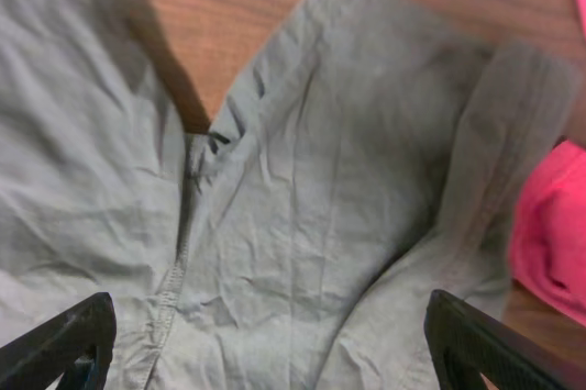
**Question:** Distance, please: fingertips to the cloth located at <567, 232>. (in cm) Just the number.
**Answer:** 24.7

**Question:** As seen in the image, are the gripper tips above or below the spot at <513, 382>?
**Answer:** above

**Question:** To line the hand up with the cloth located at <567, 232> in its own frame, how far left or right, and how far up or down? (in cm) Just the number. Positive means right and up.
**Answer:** [20.1, -5.2]

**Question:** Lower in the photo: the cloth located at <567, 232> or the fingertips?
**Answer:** the fingertips

